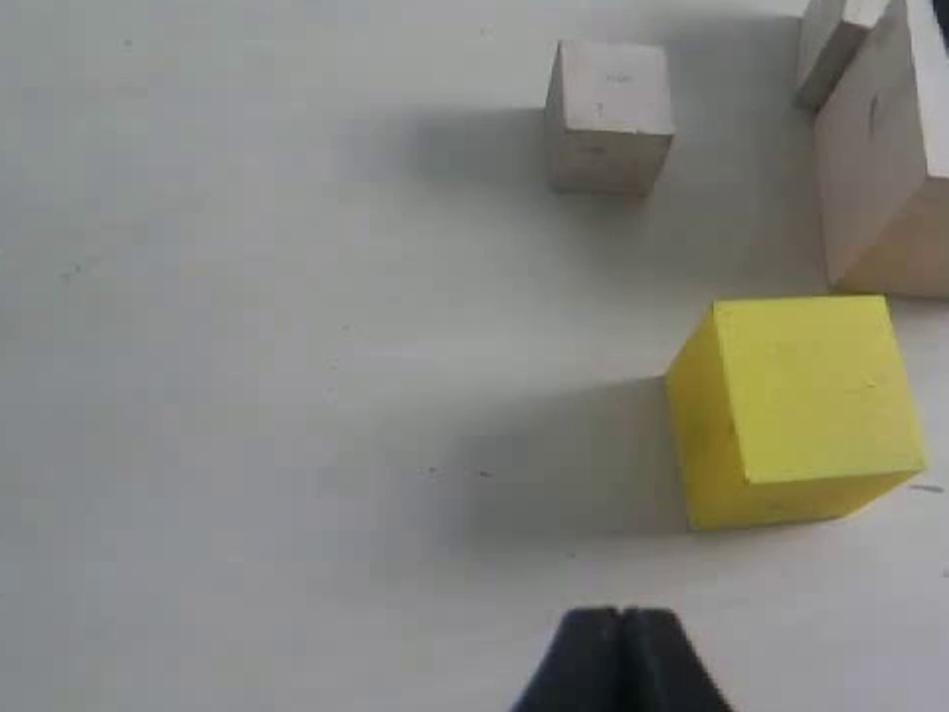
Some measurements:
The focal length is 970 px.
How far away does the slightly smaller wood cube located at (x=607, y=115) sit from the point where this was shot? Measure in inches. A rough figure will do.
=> 14in
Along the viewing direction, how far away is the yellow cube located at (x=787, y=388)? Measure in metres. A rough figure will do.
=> 0.30m
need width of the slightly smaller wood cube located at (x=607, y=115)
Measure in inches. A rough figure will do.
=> 2in
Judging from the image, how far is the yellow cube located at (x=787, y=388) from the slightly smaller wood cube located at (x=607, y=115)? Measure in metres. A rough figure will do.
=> 0.12m
